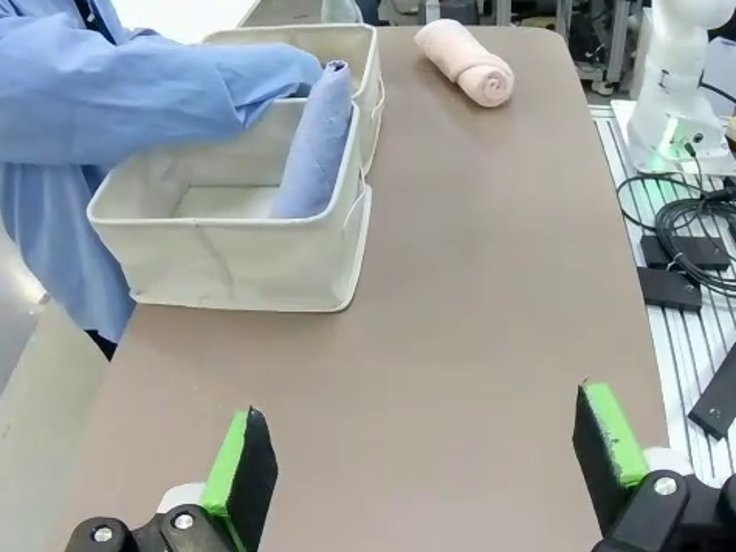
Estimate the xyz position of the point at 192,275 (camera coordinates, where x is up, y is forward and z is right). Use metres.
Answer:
(0.000, 0.598, -0.193)

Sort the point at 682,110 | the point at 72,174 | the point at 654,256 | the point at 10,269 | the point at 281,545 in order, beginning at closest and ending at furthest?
1. the point at 281,545
2. the point at 72,174
3. the point at 654,256
4. the point at 682,110
5. the point at 10,269

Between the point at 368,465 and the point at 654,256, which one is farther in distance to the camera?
the point at 654,256

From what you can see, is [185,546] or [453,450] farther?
[453,450]

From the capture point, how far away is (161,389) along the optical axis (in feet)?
1.862

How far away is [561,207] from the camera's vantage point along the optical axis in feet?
2.283

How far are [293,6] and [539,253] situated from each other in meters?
3.569

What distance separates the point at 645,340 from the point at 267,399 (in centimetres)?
40.5

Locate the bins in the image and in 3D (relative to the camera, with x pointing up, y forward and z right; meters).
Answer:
[226, 261], at (0.015, 0.570, -0.146)

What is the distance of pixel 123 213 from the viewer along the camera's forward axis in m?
0.631

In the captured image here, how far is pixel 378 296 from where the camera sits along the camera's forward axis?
628 millimetres

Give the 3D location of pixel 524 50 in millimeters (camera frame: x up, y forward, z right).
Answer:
(427, 981, 300)

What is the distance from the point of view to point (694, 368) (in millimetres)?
679

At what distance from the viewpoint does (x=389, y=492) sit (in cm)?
48.1

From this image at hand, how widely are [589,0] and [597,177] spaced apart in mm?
2443

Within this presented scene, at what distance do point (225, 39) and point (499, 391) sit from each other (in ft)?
2.228

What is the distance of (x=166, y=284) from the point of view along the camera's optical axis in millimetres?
622

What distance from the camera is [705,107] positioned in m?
0.892
